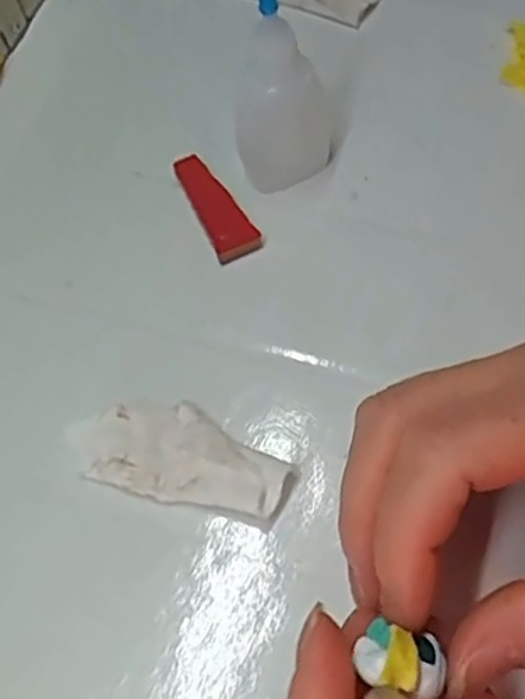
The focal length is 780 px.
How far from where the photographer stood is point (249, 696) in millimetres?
221

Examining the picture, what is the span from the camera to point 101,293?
0.288 m

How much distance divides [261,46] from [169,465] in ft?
0.462

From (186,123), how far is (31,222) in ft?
0.242

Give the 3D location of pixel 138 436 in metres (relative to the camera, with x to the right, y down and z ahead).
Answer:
(-0.040, 0.028, 0.253)

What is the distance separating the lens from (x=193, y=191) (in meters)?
0.304

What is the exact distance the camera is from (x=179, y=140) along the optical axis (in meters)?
0.317

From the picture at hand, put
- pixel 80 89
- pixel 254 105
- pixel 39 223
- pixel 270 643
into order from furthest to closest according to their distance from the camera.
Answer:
pixel 80 89
pixel 39 223
pixel 254 105
pixel 270 643

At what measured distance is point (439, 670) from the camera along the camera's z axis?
17.6 centimetres

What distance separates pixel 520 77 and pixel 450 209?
6.8 centimetres

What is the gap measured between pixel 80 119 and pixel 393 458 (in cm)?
22.8

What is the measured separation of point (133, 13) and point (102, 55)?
0.097 ft

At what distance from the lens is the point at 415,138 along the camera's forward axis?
31.3cm

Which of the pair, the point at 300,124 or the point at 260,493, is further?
the point at 300,124

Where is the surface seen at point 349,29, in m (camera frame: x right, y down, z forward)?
(0.038, -0.140, 0.339)

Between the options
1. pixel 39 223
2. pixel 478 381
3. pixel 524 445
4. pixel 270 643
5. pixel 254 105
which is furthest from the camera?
pixel 39 223

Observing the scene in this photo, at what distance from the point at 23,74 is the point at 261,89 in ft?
0.450

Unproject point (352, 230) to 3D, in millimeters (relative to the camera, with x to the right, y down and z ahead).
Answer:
(34, -45, 296)

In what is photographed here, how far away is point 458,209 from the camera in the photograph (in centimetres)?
29.8

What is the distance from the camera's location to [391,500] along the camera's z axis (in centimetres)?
17.8

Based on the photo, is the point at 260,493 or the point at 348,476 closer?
the point at 348,476

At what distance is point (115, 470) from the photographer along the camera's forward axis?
25.2 cm
